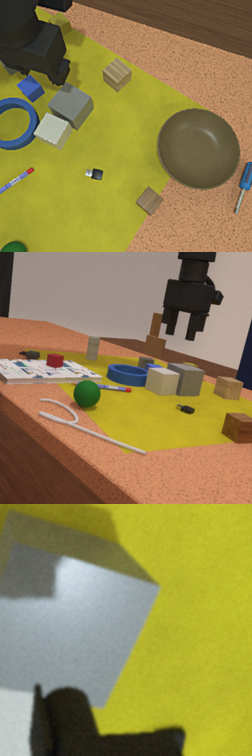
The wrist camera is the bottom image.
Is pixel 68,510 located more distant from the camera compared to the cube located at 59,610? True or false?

true

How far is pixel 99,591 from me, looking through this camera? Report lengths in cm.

approximately 15.8 centimetres

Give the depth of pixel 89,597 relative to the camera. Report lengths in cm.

approximately 15.8 centimetres

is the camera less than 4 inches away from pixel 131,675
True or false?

false

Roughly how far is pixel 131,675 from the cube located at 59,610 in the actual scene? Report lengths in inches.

approximately 4.1 inches

